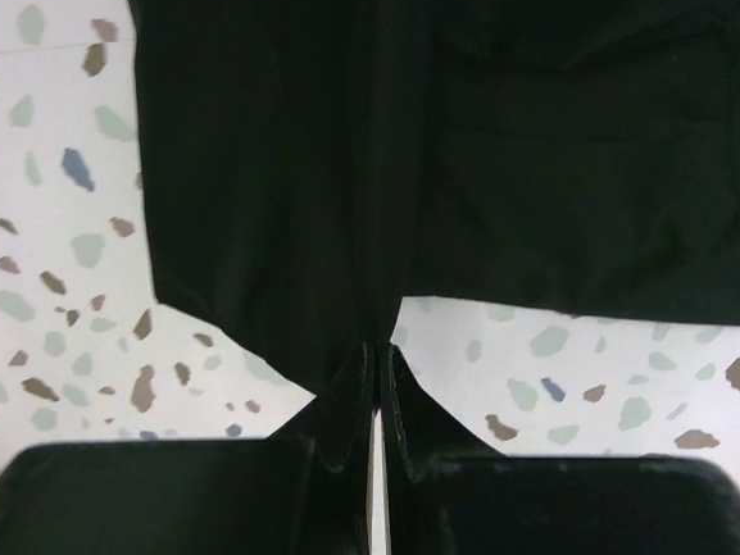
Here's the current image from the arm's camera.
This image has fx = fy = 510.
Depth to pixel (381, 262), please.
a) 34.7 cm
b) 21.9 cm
b

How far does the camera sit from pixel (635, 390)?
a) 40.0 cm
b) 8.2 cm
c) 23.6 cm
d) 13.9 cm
c

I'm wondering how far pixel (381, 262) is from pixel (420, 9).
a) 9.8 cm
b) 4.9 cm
a

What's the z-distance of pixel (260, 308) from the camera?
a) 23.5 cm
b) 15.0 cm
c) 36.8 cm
a

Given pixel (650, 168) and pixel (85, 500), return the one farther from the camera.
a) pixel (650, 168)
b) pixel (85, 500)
a

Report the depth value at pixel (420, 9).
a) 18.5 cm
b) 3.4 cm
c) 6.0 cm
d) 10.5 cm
a

